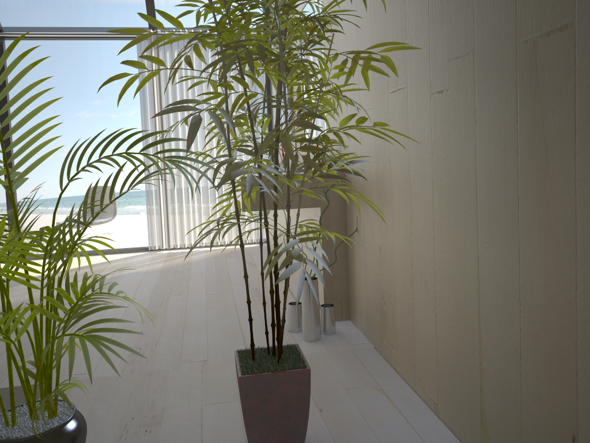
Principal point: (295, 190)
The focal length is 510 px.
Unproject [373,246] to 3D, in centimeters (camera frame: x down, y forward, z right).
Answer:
(24, 222, 34)

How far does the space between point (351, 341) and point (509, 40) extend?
1.59m

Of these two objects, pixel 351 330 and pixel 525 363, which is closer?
pixel 525 363

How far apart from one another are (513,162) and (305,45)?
2.03ft

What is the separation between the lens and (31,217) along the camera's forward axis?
13880mm

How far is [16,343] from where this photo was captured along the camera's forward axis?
99.0 inches

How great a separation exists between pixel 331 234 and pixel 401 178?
436mm

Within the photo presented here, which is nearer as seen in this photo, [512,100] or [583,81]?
[583,81]

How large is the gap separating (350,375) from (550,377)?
1.01m

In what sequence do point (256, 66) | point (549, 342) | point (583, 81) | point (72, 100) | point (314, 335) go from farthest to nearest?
point (72, 100)
point (314, 335)
point (256, 66)
point (549, 342)
point (583, 81)

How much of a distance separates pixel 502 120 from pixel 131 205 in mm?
14589

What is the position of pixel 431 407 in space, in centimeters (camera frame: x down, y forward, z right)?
(72, 171, 46)

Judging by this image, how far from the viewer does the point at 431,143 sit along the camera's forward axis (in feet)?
5.27

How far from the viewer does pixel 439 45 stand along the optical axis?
1.51m

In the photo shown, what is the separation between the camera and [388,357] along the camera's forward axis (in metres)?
2.10

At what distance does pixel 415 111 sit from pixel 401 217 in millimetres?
403

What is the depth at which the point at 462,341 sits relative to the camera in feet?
4.82

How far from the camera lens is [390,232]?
200 centimetres

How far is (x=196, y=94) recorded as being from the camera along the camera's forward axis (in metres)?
4.91

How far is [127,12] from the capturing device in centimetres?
1452

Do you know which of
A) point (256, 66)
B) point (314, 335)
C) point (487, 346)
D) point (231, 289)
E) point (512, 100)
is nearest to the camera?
point (512, 100)

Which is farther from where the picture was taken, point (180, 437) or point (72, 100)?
point (72, 100)

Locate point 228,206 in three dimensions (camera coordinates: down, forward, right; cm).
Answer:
(5, 163, -21)
